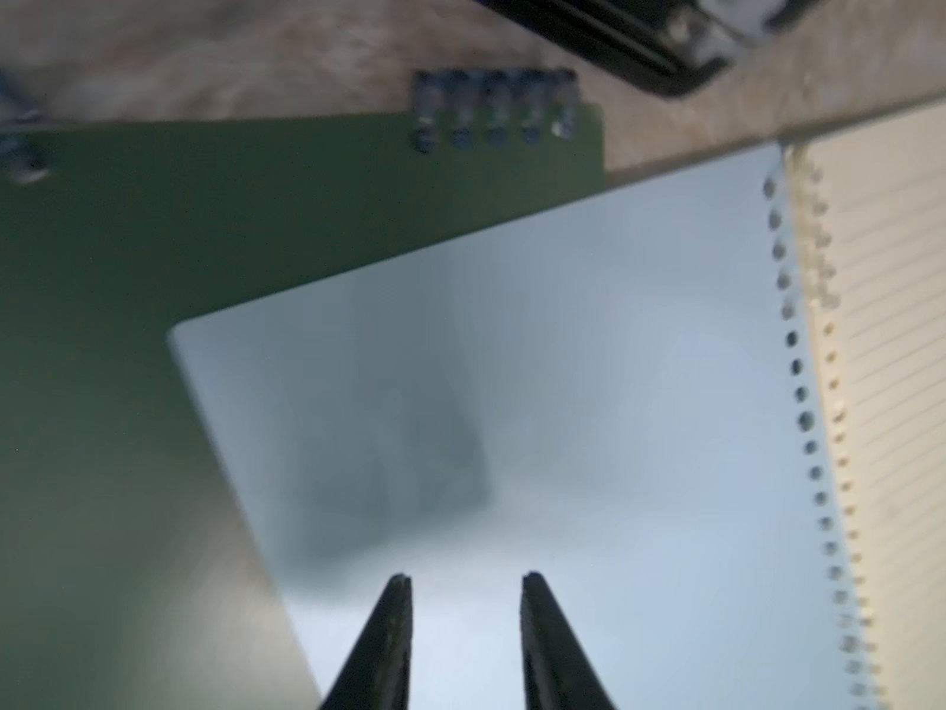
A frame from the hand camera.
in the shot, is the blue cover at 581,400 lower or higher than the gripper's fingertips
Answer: Higher.
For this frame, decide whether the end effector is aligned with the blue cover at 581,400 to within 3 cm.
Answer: No.
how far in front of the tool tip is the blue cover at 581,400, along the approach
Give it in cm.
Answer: 3.9
